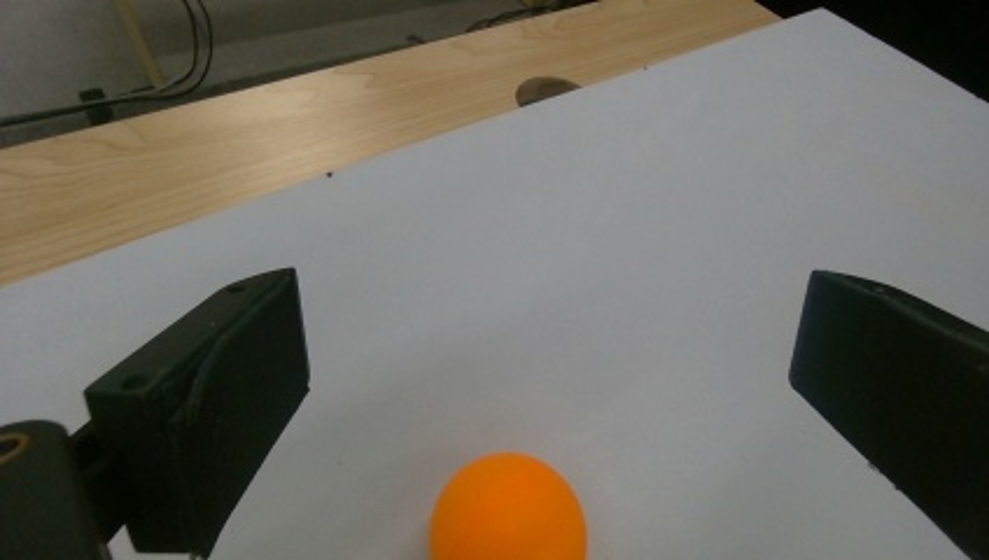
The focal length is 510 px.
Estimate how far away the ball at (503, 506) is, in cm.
12.9
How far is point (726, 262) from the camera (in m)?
0.223
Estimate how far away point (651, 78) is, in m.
0.300
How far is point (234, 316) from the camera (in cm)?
7.4
